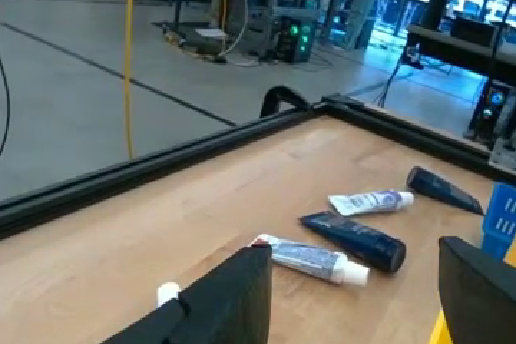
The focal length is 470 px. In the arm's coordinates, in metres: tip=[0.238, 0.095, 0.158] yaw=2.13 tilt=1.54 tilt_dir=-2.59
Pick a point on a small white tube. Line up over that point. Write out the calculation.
Small white tube: pixel (380, 201)
Going straight down, the gripper lands: below the image
Gap right in the image ≈ 0.102 m
Gap up in the image ≈ 0.364 m
Image right, in the arm's axes = (cos(yaw), sin(yaw)) = (cos(2.13), sin(2.13)) = (-0.531, 0.848)
Image up, in the arm's axes = (-sin(yaw), cos(yaw)) = (-0.848, -0.531)
Move = gap right · image right + gap up · image up = 0.102 · (-0.531, 0.848) + 0.364 · (-0.848, -0.531) = (-0.363, -0.107) m
New position = tip + move = (0.238, 0.095) + (-0.363, -0.107) = (-0.125, -0.012) m
Length of the move = √((-0.363)² + (-0.107)²) = 0.378 m
Lined up before the move (within 0.02 m)? 0.378 ≥ 0.02, so no
